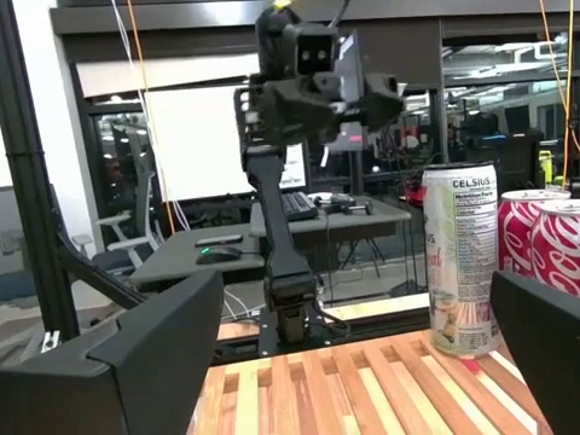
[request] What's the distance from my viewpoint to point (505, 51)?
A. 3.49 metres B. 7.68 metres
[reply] A. 3.49 metres
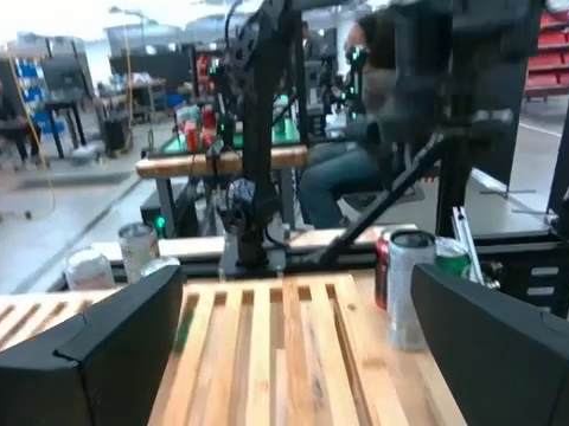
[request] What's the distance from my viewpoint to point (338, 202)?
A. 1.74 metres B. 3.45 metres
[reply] A. 1.74 metres
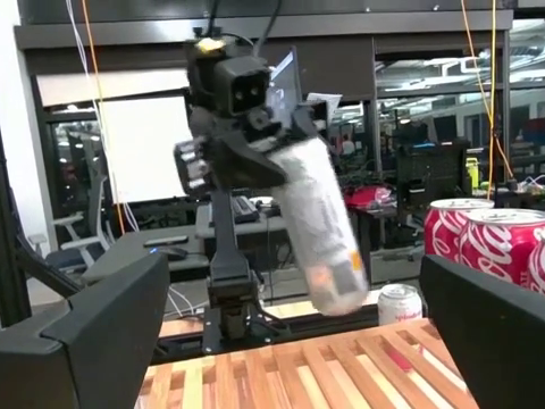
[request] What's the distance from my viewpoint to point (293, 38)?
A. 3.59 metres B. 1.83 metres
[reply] A. 3.59 metres
